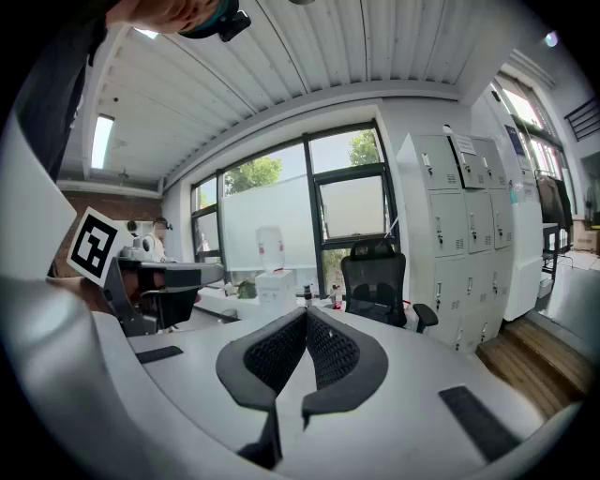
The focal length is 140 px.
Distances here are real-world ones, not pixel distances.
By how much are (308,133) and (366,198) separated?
3.840 ft

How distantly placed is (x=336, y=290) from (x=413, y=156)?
1.435 meters

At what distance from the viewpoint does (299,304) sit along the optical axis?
159.8 cm

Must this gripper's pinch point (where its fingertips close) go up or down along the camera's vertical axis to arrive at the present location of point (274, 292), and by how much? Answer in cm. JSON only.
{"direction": "down", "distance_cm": 44.7}

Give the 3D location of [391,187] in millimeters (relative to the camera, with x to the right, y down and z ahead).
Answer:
(956, -578, 1364)

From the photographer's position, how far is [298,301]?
5.413 feet

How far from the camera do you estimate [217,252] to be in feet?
7.516

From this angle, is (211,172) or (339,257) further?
(211,172)

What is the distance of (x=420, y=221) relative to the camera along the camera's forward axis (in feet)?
2.813

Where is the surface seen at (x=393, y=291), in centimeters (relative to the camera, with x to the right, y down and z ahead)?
(65.7, 38.2, 91.5)

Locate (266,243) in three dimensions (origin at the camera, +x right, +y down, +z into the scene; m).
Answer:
(-0.357, 0.036, 1.311)

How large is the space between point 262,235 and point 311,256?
27.52 inches

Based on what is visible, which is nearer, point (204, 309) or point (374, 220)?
point (374, 220)

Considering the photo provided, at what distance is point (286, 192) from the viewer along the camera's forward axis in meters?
1.837

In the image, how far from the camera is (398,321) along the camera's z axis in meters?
0.828

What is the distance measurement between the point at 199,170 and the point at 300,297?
108.36 inches

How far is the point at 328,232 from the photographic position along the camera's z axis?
1.879m

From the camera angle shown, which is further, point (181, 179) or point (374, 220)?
point (181, 179)

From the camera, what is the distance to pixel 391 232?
1406mm

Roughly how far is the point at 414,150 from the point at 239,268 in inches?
100.72

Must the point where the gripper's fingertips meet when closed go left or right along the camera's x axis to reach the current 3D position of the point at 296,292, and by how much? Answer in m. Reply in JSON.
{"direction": "left", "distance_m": 0.098}

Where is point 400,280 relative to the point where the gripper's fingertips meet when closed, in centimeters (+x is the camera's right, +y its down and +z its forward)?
(72.3, 25.4, 80.7)

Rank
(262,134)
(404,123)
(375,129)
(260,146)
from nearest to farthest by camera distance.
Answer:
(404,123) → (375,129) → (262,134) → (260,146)

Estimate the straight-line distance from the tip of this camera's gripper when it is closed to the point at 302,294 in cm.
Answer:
180.7

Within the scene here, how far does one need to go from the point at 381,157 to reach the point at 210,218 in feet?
9.534

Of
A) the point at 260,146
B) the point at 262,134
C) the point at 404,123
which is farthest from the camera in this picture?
the point at 260,146

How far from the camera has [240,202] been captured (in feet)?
6.932
